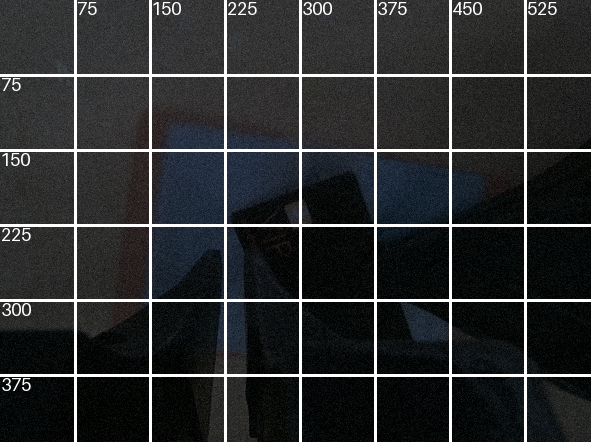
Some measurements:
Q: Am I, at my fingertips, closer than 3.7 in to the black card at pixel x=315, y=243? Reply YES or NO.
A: YES.
